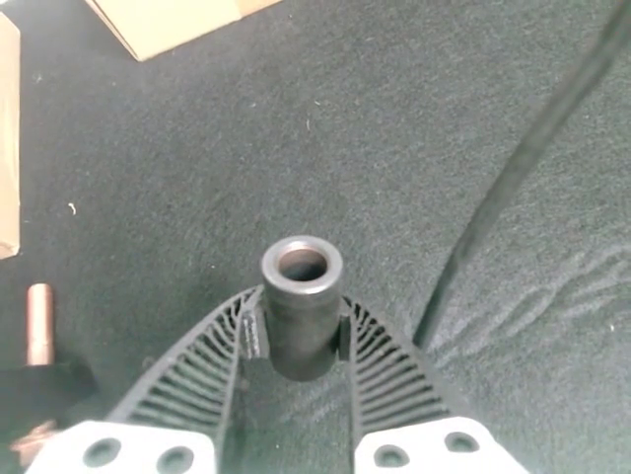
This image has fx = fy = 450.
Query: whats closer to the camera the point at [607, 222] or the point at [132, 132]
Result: The point at [607, 222].
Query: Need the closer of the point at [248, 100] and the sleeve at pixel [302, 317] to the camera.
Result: The sleeve at pixel [302, 317].
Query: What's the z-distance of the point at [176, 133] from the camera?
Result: Around 8.5 inches.
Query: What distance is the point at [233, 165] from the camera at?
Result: Around 8.1 inches.
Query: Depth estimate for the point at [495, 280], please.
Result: Around 6.6 inches.
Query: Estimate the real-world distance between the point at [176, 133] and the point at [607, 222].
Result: Around 7.3 inches.
